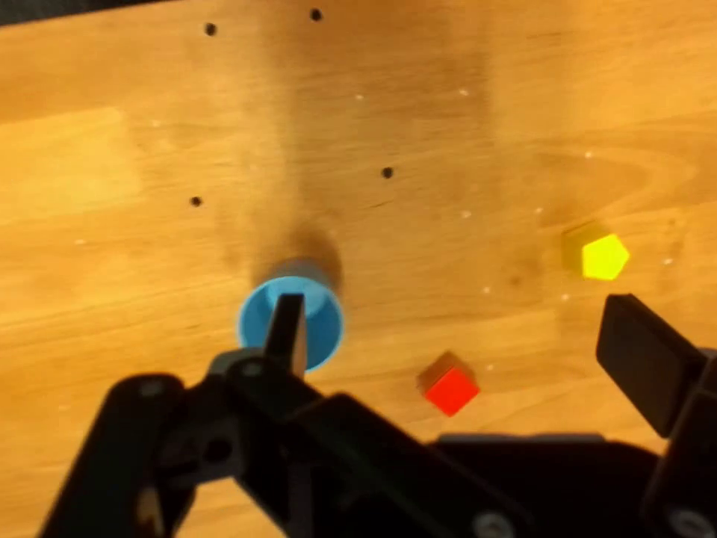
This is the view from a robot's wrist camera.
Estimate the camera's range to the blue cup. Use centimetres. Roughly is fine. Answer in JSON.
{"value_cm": 47}
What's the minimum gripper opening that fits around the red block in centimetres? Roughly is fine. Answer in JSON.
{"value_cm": 5}
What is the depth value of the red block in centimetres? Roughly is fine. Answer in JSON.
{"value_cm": 53}
